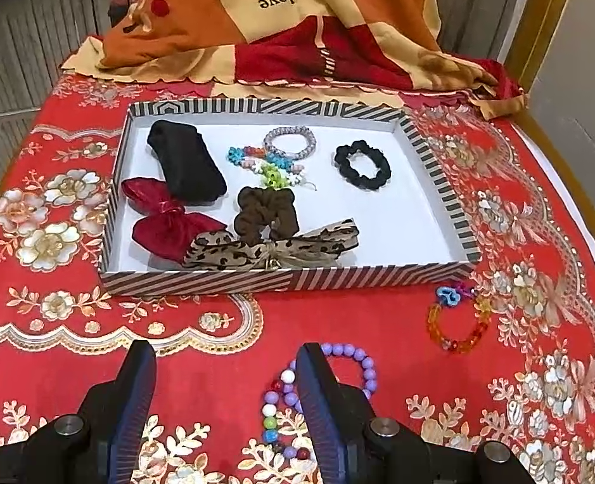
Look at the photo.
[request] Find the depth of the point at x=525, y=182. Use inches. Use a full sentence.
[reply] Seen from the camera, the point at x=525, y=182 lies at a depth of 19.6 in.
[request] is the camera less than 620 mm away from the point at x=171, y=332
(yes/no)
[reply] Yes.
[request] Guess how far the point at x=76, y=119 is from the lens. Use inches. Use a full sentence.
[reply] Relative to the camera, the point at x=76, y=119 sits at a depth of 16.5 in.
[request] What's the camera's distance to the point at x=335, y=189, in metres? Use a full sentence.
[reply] The z-distance from the camera to the point at x=335, y=189 is 0.403 m.
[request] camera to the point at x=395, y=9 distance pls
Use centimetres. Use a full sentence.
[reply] In camera coordinates, the point at x=395, y=9 has a depth of 57.1 cm.
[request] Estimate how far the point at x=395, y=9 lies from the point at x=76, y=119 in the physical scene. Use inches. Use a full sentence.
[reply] The vector from the point at x=76, y=119 to the point at x=395, y=9 has a length of 21.0 in.
